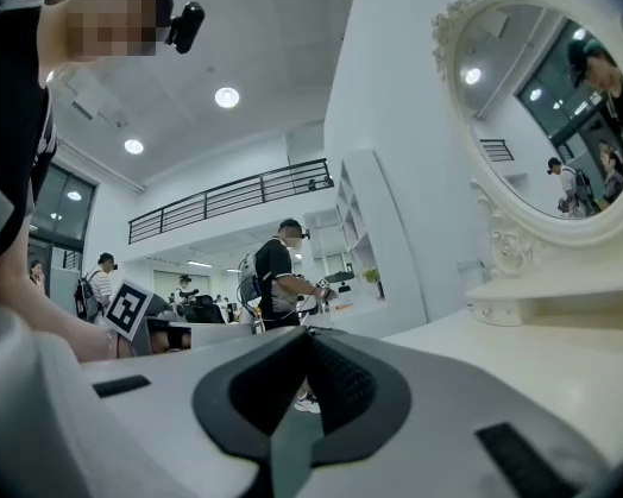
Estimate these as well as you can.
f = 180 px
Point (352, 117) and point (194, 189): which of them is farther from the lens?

Point (194, 189), by depth.

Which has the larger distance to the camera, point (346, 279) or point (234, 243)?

Point (234, 243) is the more distant one.

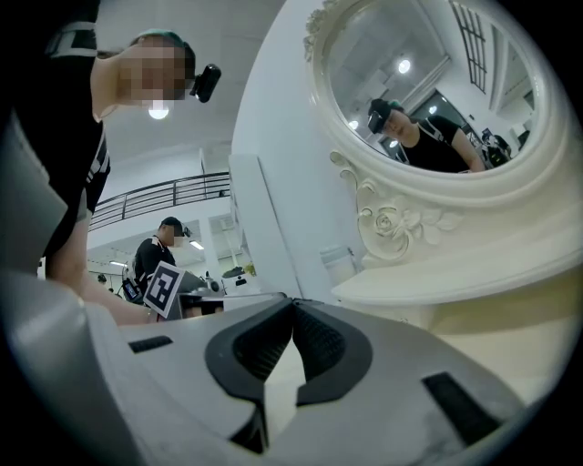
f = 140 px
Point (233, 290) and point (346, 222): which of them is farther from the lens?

Point (233, 290), by depth.

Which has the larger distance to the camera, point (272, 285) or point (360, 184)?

Point (272, 285) is the more distant one.

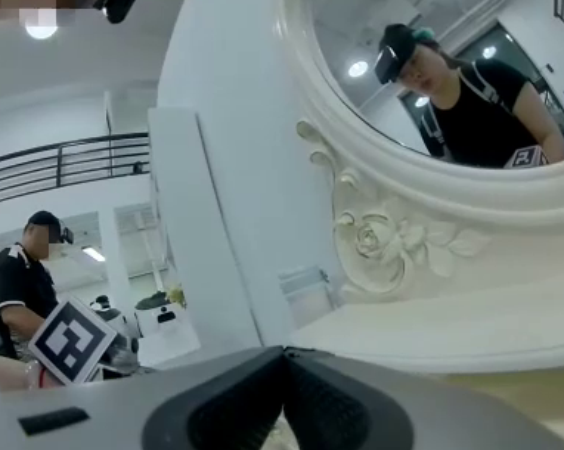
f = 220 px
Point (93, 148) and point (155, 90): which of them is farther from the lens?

Point (155, 90), by depth.

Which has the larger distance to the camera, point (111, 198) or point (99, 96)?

Point (99, 96) is the more distant one.

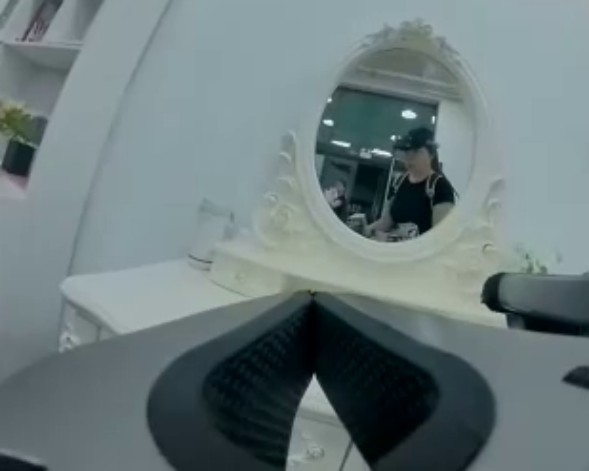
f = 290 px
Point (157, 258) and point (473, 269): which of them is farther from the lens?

Point (157, 258), by depth.

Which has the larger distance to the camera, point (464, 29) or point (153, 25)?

Point (153, 25) is the more distant one.

